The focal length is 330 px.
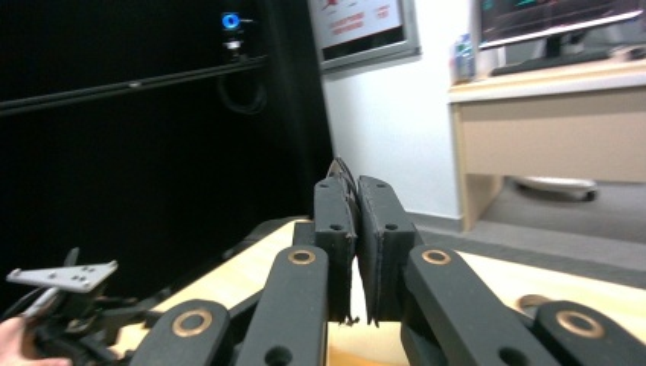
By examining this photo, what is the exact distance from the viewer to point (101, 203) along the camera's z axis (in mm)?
1334

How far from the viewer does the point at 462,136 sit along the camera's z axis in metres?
1.521

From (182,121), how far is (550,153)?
1.594 m

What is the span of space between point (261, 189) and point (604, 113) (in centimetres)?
155.6

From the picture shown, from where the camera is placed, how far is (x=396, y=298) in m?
0.084

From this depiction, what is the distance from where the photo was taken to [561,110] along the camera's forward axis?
1.219m

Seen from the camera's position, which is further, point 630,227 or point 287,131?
point 287,131

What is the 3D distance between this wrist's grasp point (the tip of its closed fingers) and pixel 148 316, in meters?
0.417

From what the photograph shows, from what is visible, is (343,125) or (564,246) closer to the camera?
(564,246)

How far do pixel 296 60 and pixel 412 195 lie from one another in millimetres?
954

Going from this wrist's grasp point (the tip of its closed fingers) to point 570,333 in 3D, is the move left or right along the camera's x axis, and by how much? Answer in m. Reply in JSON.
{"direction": "right", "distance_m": 0.032}

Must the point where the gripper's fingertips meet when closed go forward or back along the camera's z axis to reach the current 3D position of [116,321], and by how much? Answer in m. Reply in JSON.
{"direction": "forward", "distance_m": 0.280}

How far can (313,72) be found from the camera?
5.726 feet

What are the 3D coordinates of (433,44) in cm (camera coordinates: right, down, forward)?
(48.1, -59.6, 142.8)

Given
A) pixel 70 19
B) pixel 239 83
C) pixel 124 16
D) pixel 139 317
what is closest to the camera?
pixel 139 317

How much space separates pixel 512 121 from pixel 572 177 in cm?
31.0

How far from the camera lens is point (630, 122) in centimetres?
110.2

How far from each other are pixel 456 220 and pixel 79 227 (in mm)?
1670

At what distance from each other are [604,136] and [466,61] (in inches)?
24.44

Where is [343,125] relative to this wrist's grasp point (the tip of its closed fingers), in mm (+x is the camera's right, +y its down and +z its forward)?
(110, -327, 1758)

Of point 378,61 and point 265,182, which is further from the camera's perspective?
point 265,182

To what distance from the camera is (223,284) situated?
0.641m

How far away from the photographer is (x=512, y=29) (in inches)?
58.66

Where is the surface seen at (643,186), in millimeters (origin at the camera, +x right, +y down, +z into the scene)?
(1605, 21, 1645)

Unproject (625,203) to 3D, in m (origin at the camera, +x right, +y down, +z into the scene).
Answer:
(1.423, 0.098, 1.545)

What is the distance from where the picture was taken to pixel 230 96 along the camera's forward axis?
5.697 feet

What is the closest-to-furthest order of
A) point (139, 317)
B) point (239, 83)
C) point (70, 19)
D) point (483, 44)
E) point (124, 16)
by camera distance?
point (139, 317) → point (70, 19) → point (124, 16) → point (483, 44) → point (239, 83)
